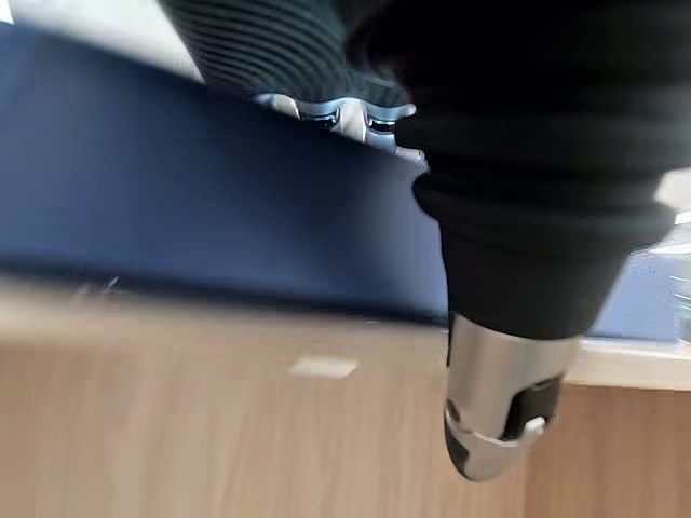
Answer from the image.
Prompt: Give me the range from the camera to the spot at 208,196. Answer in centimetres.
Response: 9.0 centimetres

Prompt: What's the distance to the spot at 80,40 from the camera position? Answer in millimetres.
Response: 75 millimetres

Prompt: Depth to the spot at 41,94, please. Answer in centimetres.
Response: 7.2 centimetres

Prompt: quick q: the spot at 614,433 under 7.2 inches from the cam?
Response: no

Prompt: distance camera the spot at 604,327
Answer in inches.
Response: 4.9 inches

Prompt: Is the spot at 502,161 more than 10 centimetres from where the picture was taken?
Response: no

